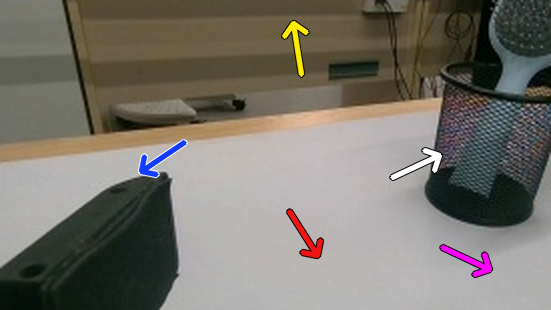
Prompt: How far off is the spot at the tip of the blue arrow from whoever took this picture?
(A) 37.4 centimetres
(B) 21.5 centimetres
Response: A

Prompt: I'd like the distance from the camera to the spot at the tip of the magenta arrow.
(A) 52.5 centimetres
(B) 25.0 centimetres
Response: B

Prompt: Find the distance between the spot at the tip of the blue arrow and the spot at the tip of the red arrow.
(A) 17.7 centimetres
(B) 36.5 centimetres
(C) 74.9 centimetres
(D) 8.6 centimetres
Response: A

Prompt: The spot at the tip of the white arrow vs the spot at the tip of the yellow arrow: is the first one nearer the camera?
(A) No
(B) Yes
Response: B

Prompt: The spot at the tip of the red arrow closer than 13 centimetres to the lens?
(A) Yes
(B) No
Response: B

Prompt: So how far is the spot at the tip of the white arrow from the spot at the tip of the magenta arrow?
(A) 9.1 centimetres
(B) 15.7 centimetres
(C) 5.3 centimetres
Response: A

